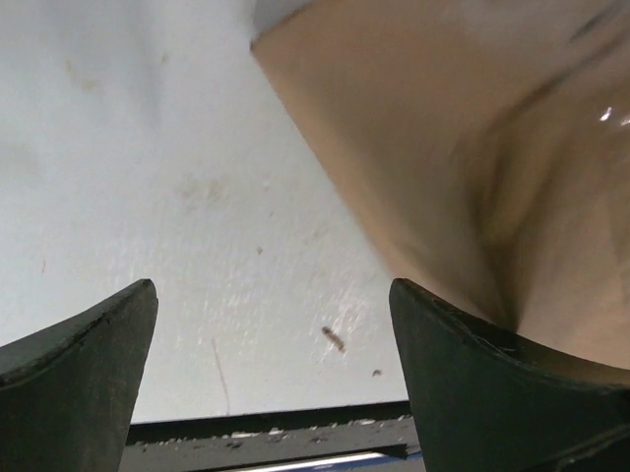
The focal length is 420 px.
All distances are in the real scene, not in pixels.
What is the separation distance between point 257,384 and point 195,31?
0.694 feet

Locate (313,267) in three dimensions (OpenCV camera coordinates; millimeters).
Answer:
(-2, 18, 234)

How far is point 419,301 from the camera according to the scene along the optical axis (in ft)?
0.41

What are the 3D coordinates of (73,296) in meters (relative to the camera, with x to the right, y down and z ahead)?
(-0.116, 0.029, 0.192)

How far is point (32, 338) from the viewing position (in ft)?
0.29

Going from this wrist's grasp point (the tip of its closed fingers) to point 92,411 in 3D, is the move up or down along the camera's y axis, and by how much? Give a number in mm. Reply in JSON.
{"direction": "down", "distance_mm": 23}

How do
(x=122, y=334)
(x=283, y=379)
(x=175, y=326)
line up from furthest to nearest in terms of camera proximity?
(x=283, y=379), (x=175, y=326), (x=122, y=334)

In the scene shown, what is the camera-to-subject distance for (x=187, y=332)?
229 mm

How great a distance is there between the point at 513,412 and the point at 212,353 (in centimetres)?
19.8

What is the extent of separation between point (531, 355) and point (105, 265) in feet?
0.57

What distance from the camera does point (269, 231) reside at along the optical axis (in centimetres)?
21.1

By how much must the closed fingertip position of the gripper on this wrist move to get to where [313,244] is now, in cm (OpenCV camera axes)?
(1.4, -1.4, 7.6)

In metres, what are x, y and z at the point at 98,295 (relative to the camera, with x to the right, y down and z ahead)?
(-0.105, 0.029, 0.197)

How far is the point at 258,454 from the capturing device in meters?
0.32

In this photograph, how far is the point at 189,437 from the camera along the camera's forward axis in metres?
0.28

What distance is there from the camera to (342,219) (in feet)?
0.73

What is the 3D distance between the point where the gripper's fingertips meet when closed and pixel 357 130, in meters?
0.09

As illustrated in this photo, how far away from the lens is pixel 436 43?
180 mm

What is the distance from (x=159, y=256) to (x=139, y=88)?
0.256ft

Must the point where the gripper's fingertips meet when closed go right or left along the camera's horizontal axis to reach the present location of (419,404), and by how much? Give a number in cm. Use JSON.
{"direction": "right", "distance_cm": 4.5}

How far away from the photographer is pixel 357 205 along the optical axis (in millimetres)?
219

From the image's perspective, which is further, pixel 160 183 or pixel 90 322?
pixel 160 183

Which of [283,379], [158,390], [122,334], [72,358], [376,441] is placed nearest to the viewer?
[72,358]

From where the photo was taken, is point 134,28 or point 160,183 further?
point 160,183

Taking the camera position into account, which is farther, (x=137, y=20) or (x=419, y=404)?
(x=137, y=20)

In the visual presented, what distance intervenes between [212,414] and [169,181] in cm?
17.3

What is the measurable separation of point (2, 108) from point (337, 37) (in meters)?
0.13
